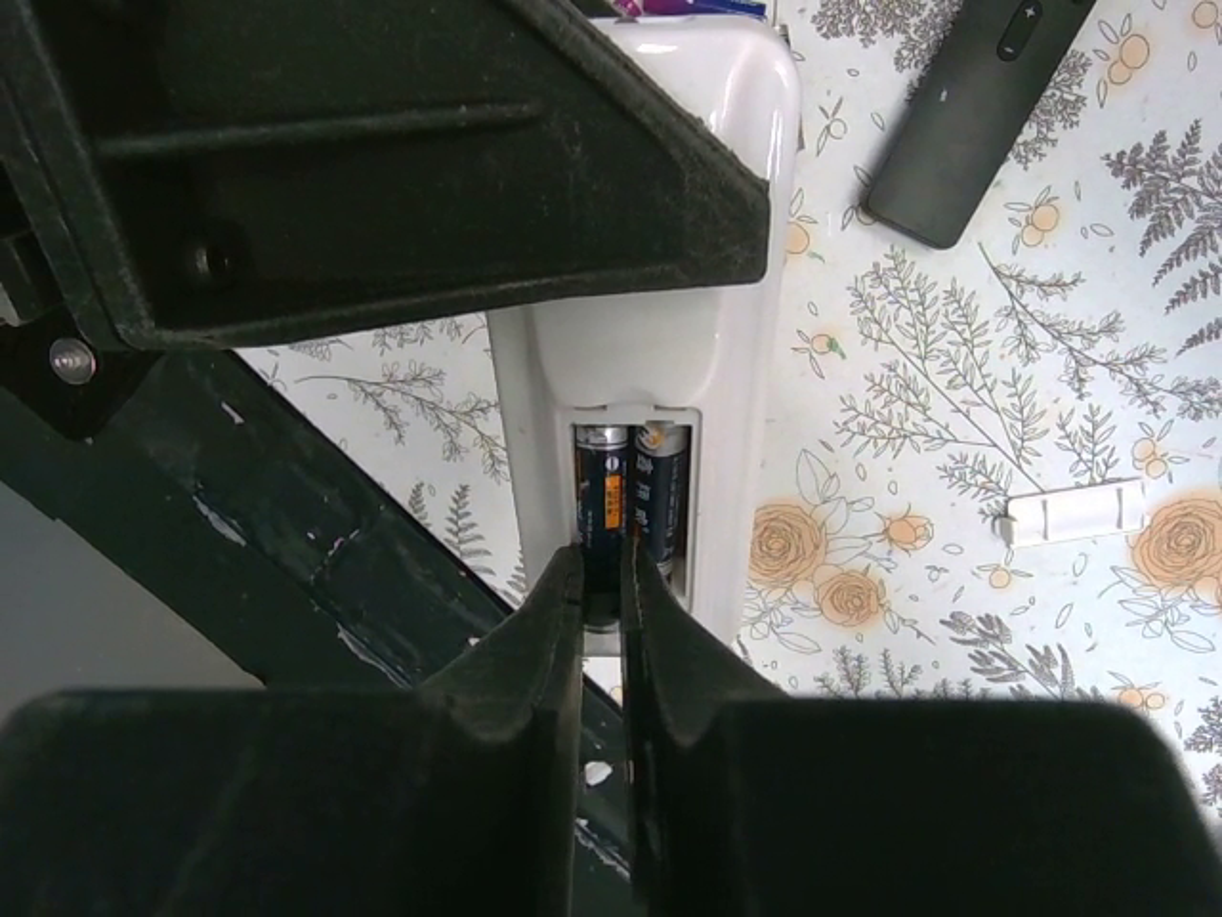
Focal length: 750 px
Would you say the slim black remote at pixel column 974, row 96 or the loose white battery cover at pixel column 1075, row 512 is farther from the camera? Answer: The loose white battery cover.
